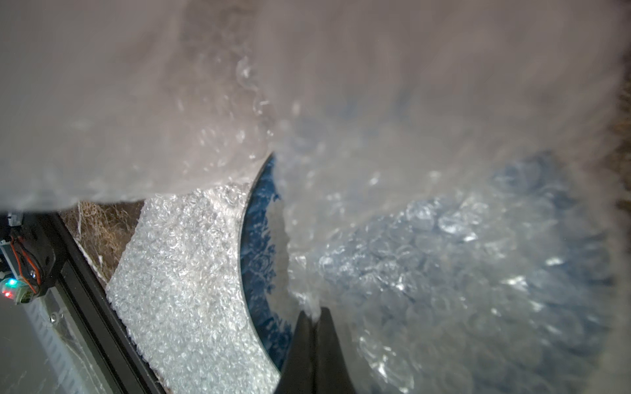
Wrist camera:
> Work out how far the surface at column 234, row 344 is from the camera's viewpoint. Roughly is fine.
The depth is 7 inches.
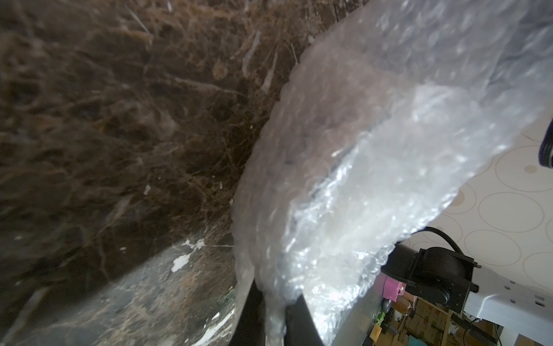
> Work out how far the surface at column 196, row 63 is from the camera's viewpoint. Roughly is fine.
The depth is 3 inches.
